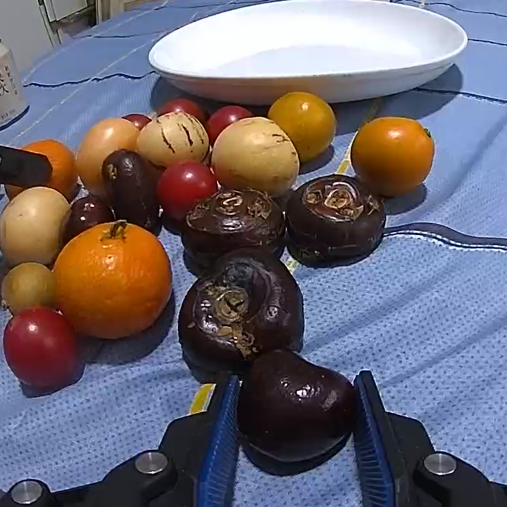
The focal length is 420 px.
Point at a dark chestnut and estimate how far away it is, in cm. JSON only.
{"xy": [243, 309], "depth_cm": 13.7}
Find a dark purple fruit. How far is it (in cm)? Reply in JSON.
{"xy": [334, 220], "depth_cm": 16.2}
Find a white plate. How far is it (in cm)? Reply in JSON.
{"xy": [338, 49], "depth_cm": 33.5}
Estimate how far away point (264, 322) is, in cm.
13.2
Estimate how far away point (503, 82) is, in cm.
28.9
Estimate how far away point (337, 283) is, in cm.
16.4
